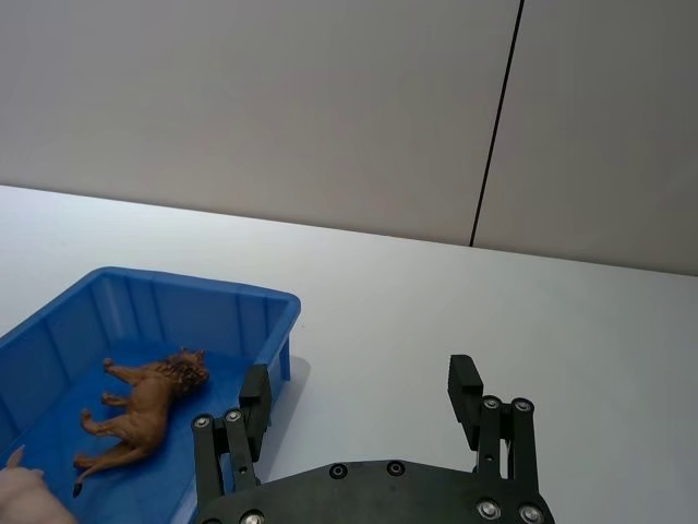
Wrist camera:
In three-dimensional space, how far apart are point (214, 213) and point (554, 37)? Answer: about 47.9 centimeters
Where in the image do you see the box, and how far from the camera (in centimetres)? Answer: (176, 288), 34.7 centimeters
